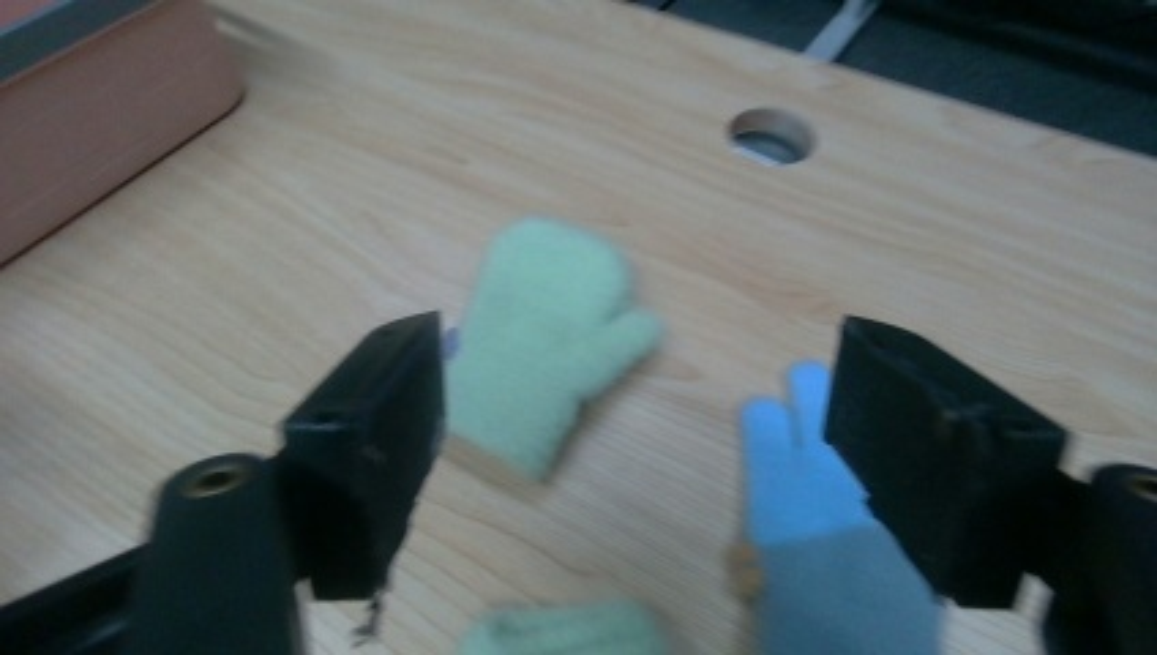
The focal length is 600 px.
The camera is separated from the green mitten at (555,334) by 0.244 m.
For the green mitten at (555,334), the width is 0.067 m.
